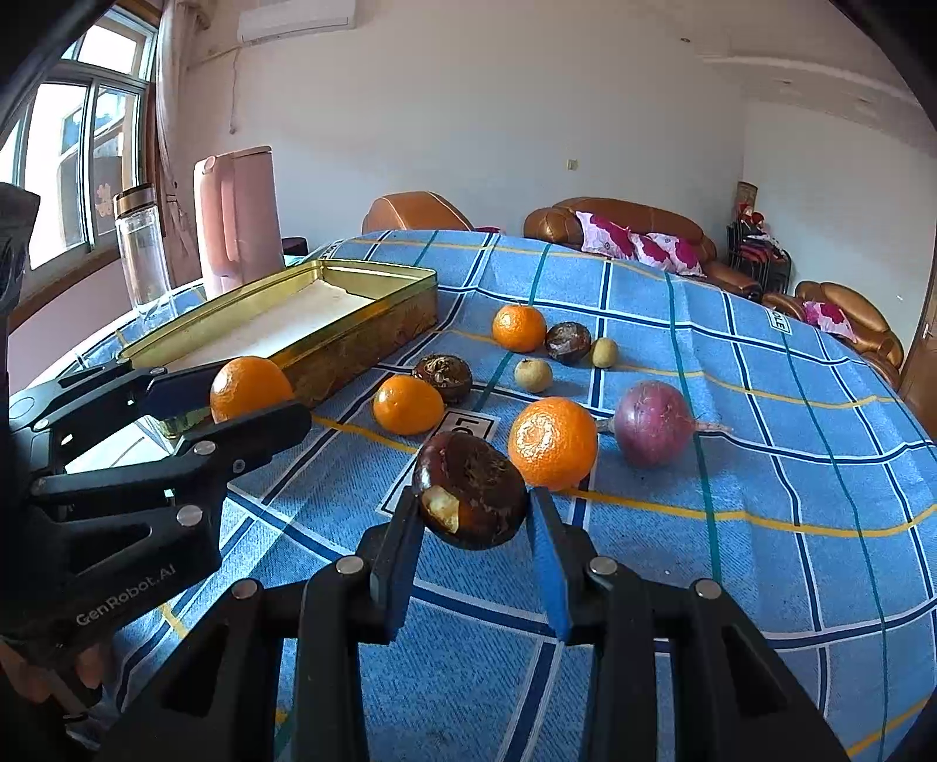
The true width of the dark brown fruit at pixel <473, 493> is 4 cm.
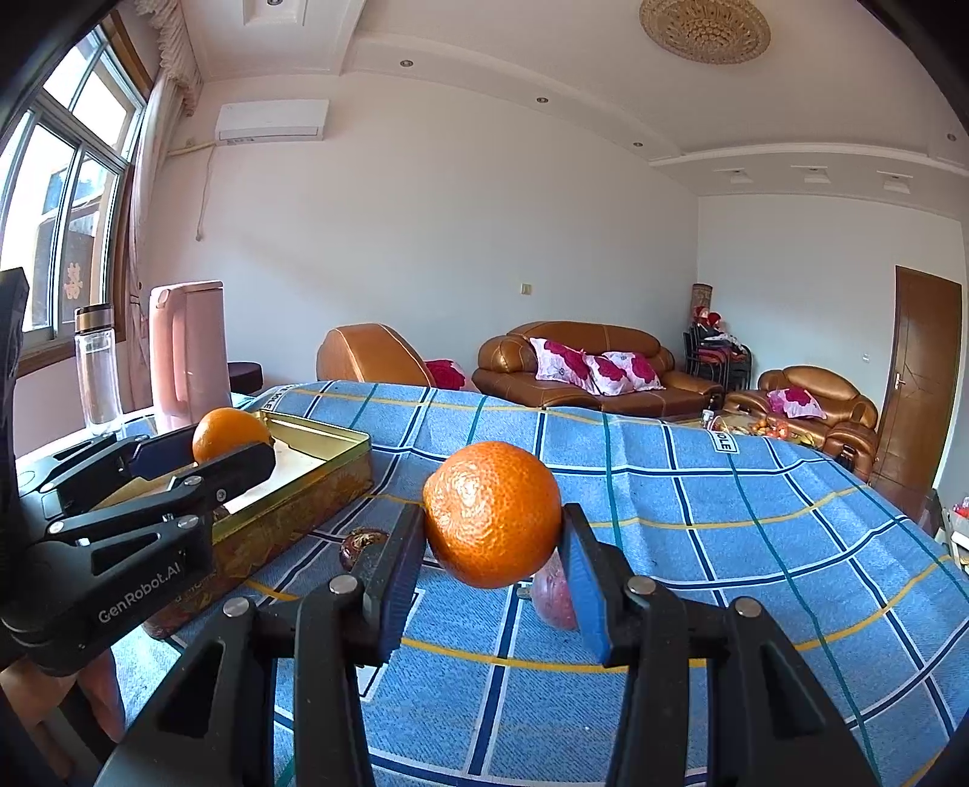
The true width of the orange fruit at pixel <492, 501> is 4 cm.
